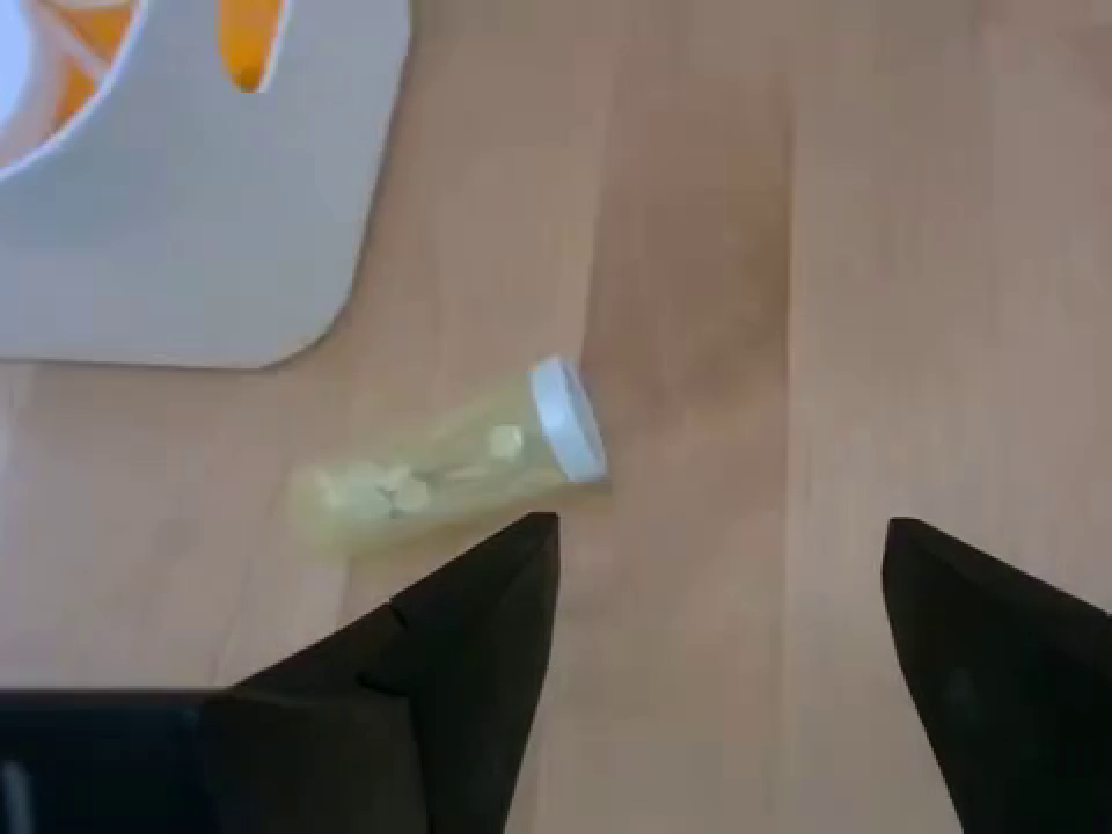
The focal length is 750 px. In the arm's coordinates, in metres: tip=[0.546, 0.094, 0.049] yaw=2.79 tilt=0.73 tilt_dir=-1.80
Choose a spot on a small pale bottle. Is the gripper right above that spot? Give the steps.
Small pale bottle: pixel (513, 448)
Spot straight below the gripper: (731, 601)
Offset right in the image: about -0.044 m
Offset up in the image: about 0.031 m
Image right, in the arm's axes = (cos(yaw), sin(yaw)) = (cos(2.79), sin(2.79)) = (-0.939, 0.344)
Image up, in the arm's axes = (-sin(yaw), cos(yaw)) = (-0.344, -0.939)
Move = offset right * image right + offset up * image up = -0.044 * (-0.939, 0.344) + 0.031 * (-0.344, -0.939) = (0.031, -0.044) m
Goal = tip + move = (0.546, 0.094) + (0.031, -0.044) = (0.577, 0.050) m
Distance to move = sqrt(0.031^2 + (-0.044)^2) = 0.054 m
Lined up (within 0.02 m)? 0.054 >= 0.02, so no
